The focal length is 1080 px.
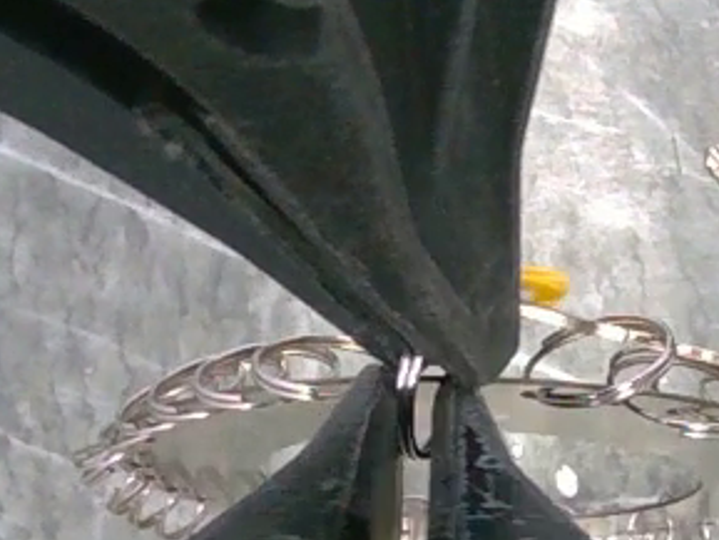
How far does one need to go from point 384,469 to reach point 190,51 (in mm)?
47

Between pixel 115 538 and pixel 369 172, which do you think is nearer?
pixel 369 172

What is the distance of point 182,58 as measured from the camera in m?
0.078

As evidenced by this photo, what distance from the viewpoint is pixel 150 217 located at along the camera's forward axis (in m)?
0.329

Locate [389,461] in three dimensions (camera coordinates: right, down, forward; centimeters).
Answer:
(0.3, 1.9, 10.8)

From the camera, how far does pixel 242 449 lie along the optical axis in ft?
0.524

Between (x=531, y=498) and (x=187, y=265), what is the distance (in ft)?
0.771

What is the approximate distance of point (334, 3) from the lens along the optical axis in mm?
73

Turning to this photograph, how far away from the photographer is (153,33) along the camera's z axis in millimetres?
75

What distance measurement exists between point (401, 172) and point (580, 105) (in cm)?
23.4

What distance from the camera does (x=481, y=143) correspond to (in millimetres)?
121

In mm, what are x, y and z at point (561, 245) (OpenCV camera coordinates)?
(58, -7, 305)

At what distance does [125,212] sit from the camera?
33.1cm

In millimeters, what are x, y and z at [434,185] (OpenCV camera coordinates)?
(8, -9, 110)

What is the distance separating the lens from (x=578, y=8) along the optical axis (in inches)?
13.19

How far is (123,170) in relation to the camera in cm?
10.1

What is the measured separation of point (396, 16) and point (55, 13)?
0.111ft

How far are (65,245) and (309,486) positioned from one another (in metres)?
0.245

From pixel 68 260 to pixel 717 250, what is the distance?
0.190m
